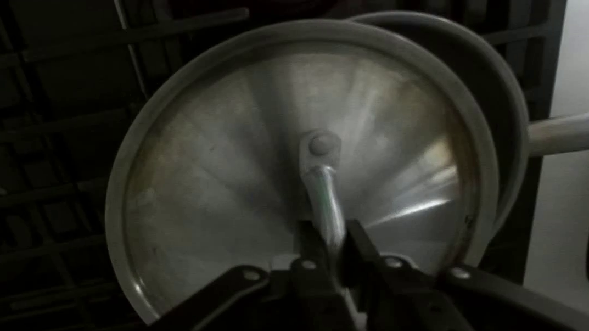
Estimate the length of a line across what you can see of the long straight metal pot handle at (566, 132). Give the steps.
True span ≈ 2.2 cm
Opposite edges: (564, 116), (569, 152)
Apparent span = √((569 - 564)² + (152 - 116)²) = 36 px
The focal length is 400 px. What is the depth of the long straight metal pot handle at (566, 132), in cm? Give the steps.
Depth = focal length · true span / apparent span = 400 · 2.2 / 36 = 24.4 cm
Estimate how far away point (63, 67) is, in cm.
31.2
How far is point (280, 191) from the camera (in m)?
0.188
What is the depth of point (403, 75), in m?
0.175
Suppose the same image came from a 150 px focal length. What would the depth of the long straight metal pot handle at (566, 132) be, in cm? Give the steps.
Depth = focal length · true span / apparent span = 150 · 2.2 / 36 = 9.2 cm
